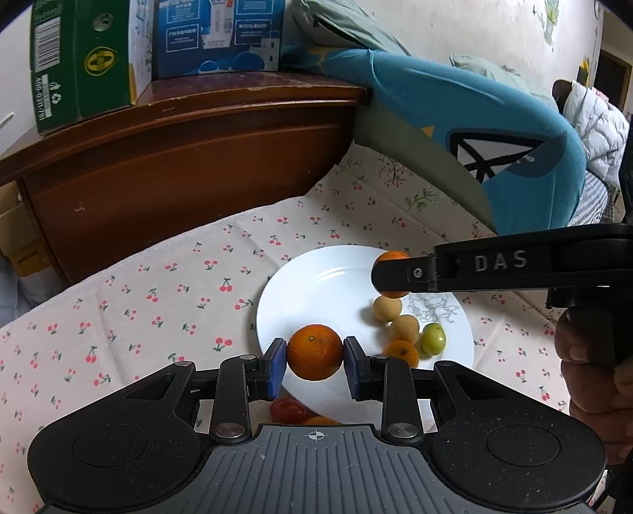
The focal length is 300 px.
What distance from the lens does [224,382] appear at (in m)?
0.08

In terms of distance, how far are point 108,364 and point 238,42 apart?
1.720 feet

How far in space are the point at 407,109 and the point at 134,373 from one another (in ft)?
1.34

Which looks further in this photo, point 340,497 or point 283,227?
point 283,227

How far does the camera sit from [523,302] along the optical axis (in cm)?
27.6

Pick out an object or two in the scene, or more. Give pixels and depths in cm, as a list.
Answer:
- red fruit (287,409): 19.0 cm
- white plate (316,285): 29.5 cm
- blue cushion (494,135): 23.8 cm
- cherry-print cloth (158,301): 26.0 cm
- wooden cabinet (190,166): 31.1 cm
- green fruit (433,338): 23.9 cm

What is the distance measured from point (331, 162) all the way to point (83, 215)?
35.1 cm

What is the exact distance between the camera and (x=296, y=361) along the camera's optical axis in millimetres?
141

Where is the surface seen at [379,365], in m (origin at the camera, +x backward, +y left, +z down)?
(-0.106, -0.024, 0.035)

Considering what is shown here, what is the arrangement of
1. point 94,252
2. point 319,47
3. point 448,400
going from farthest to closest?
point 319,47 → point 94,252 → point 448,400

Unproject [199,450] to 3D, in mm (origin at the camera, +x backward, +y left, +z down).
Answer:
(-52, 25, 38)

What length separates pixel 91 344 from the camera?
21.1 centimetres

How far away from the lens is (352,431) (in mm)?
61

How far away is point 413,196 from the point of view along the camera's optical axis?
34.1cm

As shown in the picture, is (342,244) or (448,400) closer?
(448,400)

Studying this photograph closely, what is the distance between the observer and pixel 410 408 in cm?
6.9

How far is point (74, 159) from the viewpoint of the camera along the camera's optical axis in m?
0.22

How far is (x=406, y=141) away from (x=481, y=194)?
0.405 feet
